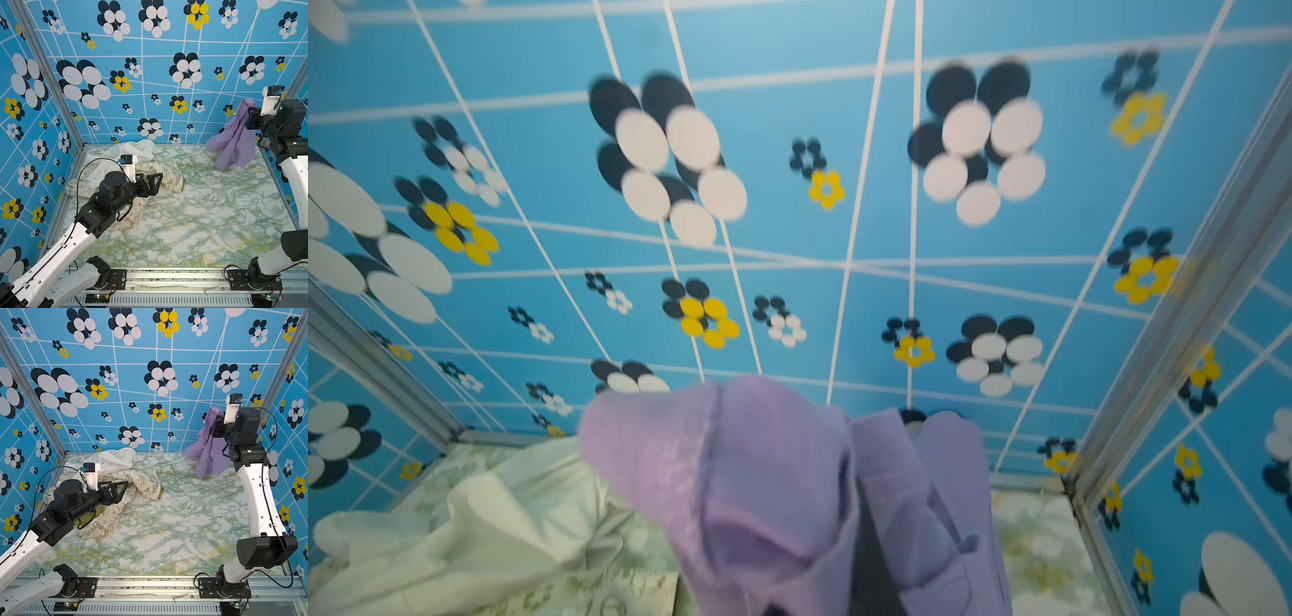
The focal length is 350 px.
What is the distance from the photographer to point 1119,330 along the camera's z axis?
1.300ft

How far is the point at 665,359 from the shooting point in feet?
1.777

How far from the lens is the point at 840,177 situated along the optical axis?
13.69 inches

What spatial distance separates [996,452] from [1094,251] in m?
0.341

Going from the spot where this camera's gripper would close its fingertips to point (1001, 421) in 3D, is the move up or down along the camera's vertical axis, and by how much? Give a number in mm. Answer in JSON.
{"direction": "down", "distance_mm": 119}

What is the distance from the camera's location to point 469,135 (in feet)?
1.231

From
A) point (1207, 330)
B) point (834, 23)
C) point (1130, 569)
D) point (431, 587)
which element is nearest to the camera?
point (834, 23)

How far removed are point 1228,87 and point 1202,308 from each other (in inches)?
7.48

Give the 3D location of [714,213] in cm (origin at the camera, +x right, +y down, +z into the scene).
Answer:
(-12.6, -9.0, 39.0)

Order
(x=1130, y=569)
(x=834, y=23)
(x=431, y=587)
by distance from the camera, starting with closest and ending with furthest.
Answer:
1. (x=834, y=23)
2. (x=431, y=587)
3. (x=1130, y=569)

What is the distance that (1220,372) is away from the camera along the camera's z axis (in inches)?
13.46

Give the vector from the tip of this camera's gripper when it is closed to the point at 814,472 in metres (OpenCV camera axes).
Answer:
(-0.001, -0.020, -0.030)

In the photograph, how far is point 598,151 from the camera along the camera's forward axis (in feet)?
1.207

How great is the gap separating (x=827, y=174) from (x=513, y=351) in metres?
0.606

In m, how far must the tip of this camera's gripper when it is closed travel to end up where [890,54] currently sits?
0.313

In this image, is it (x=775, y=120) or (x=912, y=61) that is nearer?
(x=912, y=61)

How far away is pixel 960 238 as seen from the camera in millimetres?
364

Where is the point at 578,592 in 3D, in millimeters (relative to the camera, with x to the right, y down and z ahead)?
(-297, 327, 410)

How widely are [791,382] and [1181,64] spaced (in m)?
0.510

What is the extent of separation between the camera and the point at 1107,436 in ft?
1.529

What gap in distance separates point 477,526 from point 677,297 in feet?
1.266

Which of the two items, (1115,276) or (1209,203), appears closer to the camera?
(1209,203)

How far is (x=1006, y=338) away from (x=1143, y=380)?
0.161m

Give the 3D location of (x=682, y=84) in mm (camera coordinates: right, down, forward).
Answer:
(-135, -188, 322)

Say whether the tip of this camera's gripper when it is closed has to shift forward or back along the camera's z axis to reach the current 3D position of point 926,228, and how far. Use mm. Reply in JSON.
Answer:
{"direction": "forward", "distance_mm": 269}

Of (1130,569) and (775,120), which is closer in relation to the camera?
(775,120)

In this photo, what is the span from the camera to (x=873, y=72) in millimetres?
296
